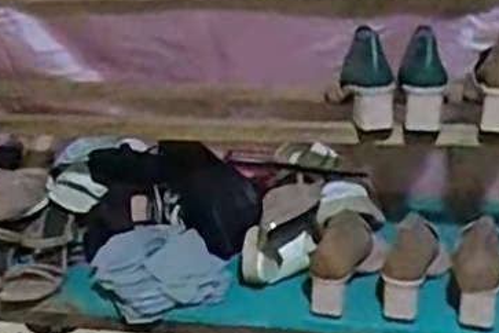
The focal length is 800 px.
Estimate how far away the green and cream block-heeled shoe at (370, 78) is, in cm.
113.2
